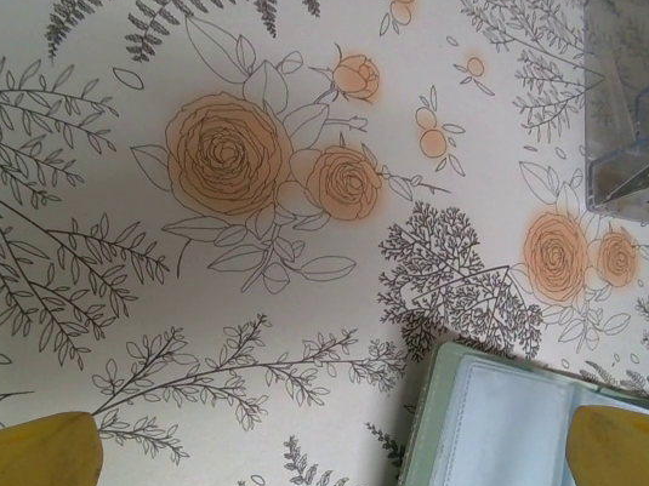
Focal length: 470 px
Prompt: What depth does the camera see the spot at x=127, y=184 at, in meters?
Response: 0.137 meters

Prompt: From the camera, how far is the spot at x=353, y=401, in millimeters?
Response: 159 millimeters

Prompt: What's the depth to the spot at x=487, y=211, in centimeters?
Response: 19.3 centimeters

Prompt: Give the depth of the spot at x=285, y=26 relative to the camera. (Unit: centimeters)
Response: 16.3 centimeters

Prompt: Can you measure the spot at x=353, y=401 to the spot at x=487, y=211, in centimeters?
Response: 9.4 centimeters

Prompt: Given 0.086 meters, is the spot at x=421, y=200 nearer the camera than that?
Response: no

